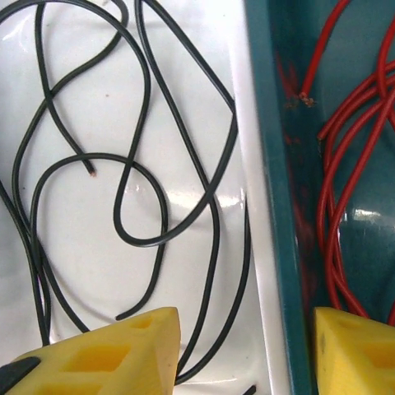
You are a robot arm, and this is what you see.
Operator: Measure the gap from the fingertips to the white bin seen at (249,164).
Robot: 0.046 m.
